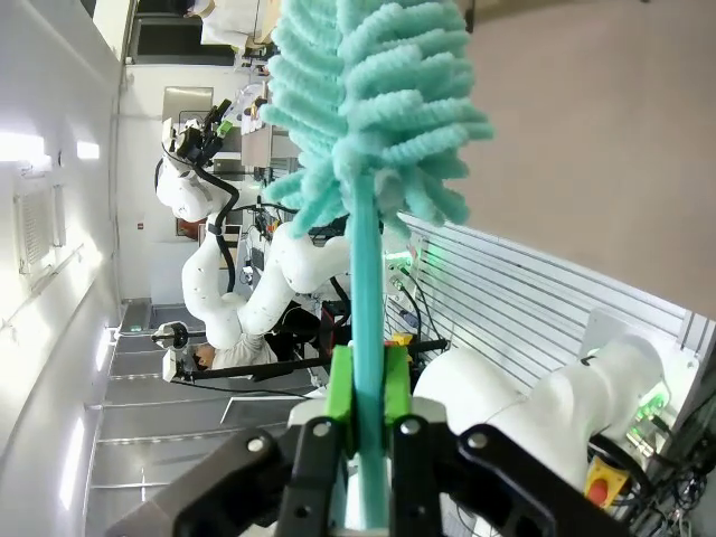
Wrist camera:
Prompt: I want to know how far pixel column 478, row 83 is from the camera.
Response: 27.4 inches.

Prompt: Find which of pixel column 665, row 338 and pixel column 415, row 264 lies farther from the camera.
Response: Pixel column 415, row 264.

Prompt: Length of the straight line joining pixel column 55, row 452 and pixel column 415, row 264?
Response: 124.1 inches.

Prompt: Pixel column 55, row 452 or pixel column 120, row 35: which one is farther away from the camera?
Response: Pixel column 120, row 35.

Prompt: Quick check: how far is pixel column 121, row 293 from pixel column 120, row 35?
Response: 160.7 inches.

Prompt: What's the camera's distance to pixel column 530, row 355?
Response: 31.6 inches.

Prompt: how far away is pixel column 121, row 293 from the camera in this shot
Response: 233.7 inches.

